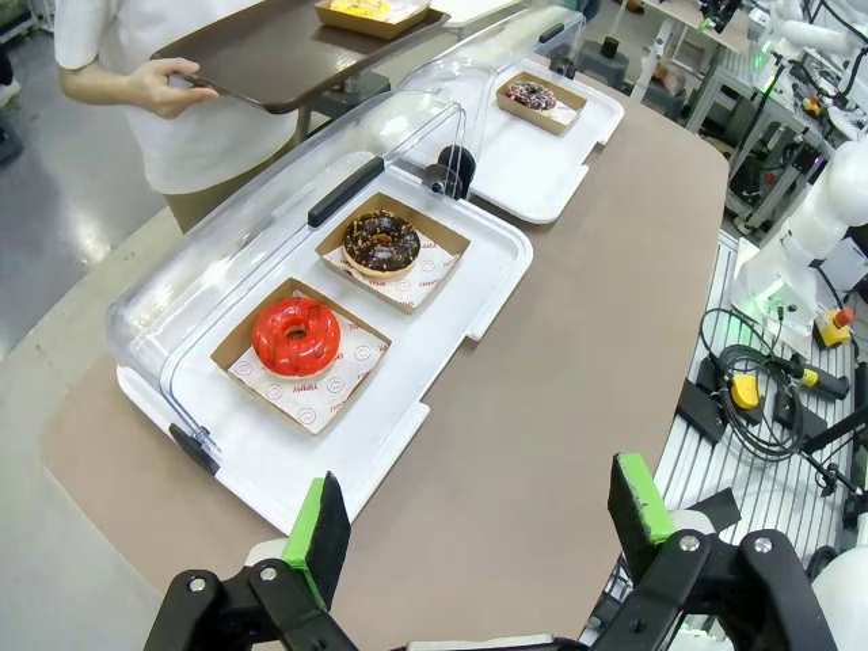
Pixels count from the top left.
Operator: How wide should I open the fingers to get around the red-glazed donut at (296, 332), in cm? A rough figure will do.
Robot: 9 centimetres
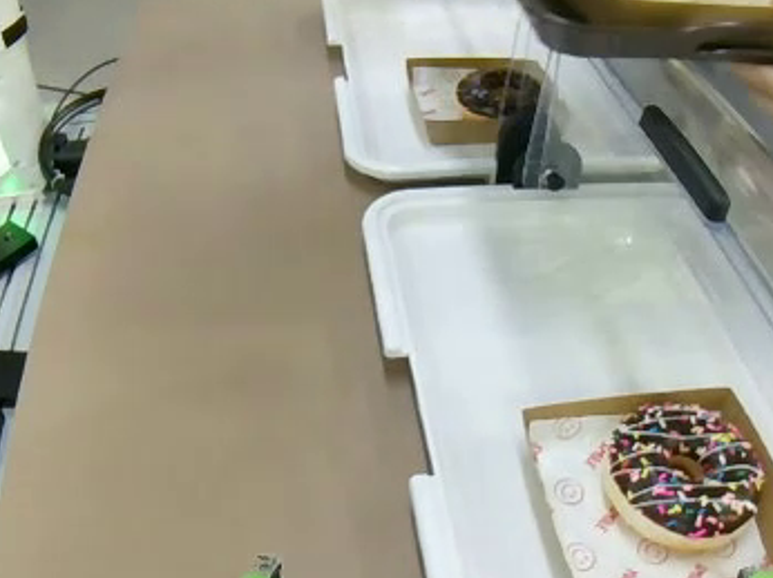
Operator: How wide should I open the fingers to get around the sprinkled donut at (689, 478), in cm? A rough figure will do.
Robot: 9 centimetres
